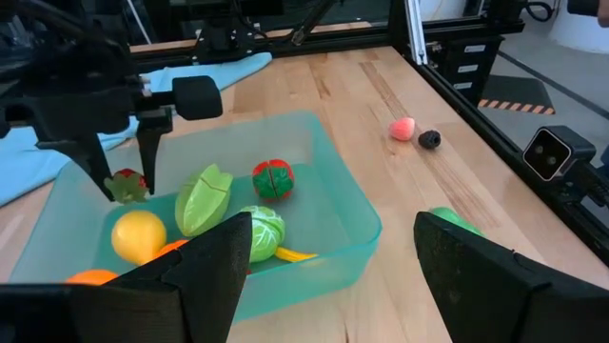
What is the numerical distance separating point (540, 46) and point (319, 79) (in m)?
3.276

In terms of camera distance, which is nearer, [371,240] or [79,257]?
[371,240]

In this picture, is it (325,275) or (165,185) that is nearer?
(325,275)

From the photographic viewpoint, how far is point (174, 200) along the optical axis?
0.340 meters

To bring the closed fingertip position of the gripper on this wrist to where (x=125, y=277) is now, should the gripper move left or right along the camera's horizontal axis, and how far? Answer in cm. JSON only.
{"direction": "left", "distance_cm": 4.7}

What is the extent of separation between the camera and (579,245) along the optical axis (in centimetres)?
26.9

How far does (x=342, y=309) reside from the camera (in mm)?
242

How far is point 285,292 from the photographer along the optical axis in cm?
22.5

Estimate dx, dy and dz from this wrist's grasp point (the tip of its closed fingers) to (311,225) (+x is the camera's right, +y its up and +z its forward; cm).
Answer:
(-0.6, -3.0, 19.5)

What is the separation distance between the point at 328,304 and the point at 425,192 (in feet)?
0.531

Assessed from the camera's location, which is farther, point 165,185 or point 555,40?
point 555,40

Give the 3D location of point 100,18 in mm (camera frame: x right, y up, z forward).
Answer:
(-147, 111, 217)

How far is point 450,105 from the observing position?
471 mm

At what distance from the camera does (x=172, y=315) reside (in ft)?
0.187

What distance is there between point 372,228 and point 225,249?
0.169m

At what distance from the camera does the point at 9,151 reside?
426mm

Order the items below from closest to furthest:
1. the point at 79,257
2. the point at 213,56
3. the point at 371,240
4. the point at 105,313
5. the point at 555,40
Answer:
the point at 105,313
the point at 371,240
the point at 79,257
the point at 213,56
the point at 555,40

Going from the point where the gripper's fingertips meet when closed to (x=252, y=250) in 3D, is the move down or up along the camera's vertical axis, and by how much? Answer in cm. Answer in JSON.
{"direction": "down", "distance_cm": 4.2}

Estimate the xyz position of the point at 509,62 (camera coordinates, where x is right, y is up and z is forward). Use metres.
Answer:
(1.701, 0.946, 2.565)

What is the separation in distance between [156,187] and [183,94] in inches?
5.22

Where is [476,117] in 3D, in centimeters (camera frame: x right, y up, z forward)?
(23.8, 8.1, 43.1)

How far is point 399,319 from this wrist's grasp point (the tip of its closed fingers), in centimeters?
16.3

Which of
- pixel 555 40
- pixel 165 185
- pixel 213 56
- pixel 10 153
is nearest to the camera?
pixel 165 185

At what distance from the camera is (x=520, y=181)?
336mm

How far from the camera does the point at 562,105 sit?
203.7 centimetres

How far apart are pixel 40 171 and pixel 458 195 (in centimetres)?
50.6

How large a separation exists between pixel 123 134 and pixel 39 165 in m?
0.105
